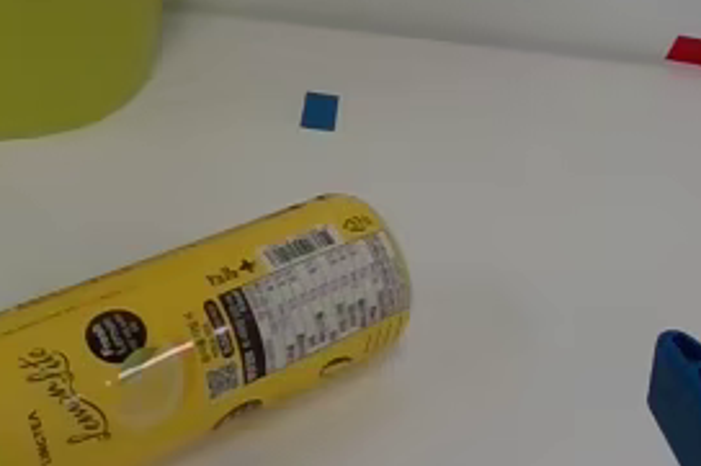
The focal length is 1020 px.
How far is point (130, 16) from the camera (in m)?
0.520
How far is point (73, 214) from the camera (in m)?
0.461
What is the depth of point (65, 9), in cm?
48.0
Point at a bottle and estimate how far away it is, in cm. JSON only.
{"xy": [60, 397], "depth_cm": 30.5}
